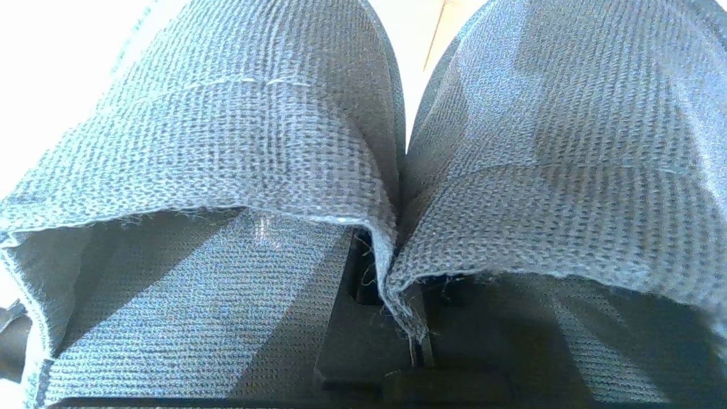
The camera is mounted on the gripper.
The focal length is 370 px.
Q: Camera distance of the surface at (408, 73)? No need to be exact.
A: 15 inches
